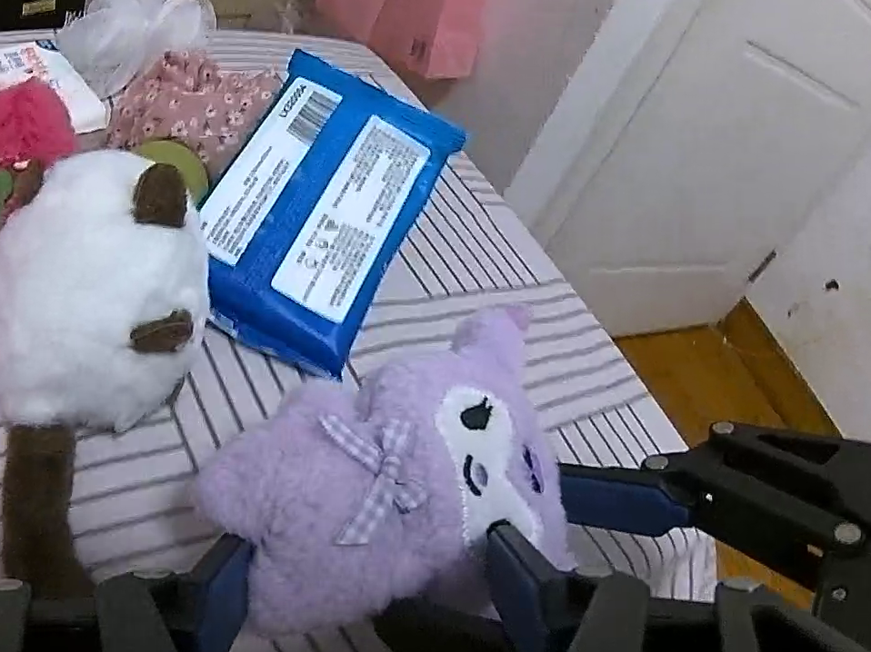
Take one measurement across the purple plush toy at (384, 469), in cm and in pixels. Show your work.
Physical span ≈ 5.5 cm
Endpoints: (351, 385), (435, 593)
Span in pixels = √((435 - 351)² + (593 - 385)²) = 224 px
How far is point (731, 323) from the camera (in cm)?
160.7
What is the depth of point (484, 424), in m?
0.172
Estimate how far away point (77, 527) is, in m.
0.183
